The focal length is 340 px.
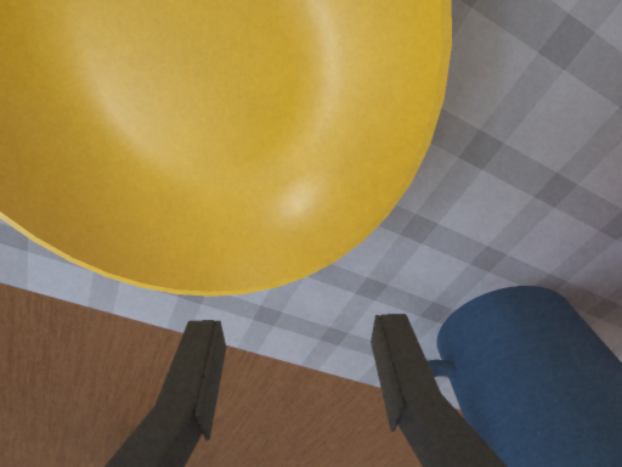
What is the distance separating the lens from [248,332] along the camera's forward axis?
23.0 centimetres

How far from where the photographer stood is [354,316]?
22.2cm

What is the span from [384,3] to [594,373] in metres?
0.185

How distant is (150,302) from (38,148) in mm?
107

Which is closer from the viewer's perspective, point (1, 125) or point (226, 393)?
point (1, 125)

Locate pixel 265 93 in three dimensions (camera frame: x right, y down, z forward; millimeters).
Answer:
(-19, -58, 139)

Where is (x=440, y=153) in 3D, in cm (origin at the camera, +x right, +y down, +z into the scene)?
(6.1, -3.8, 16.0)

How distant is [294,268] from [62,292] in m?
0.154

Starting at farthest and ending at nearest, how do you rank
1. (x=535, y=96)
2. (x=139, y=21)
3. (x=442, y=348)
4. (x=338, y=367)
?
1. (x=338, y=367)
2. (x=442, y=348)
3. (x=535, y=96)
4. (x=139, y=21)

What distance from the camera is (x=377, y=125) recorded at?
0.435 ft

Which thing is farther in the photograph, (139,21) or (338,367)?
(338,367)

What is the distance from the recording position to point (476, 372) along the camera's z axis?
0.189m

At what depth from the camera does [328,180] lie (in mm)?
151

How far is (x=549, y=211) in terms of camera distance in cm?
17.9

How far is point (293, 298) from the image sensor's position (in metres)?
0.212

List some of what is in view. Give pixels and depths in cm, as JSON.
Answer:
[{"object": "bowl", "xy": [214, 131], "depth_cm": 14.8}, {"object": "mug", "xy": [533, 380], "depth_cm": 16.5}]

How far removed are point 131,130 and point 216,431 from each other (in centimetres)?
247.7

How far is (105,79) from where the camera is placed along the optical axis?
136 mm
